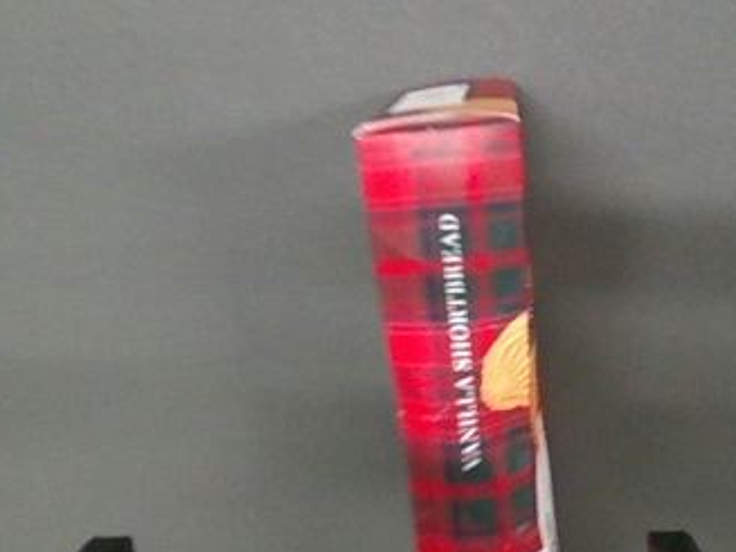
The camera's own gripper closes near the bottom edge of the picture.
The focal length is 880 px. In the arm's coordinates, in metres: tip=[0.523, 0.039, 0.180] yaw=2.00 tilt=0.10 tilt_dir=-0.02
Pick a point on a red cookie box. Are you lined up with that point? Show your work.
Red cookie box: at (467, 386)
Where the gripper would land: (414, 385)
Error right in the image ≈ 0.013 m
Error up in the image ≈ 0.000 m
Image right, in the arm's axes = (cos(yaw), sin(yaw)) = (cos(2.00), sin(2.00)) = (-0.416, 0.909)
Image up, in the arm's axes = (-sin(yaw), cos(yaw)) = (-0.909, -0.416)
Move = error right · image right + error up · image up = 0.013 · (-0.416, 0.909) + 0.000 · (-0.909, -0.416) = (-0.005, 0.012) m
Goal = tip + move = (0.523, 0.039) + (-0.005, 0.012) = (0.518, 0.051) m
Length of the move = √((-0.005)² + 0.012²) = 0.013 m
Lined up (within 0.02 m)? 0.013 < 0.02, so yes
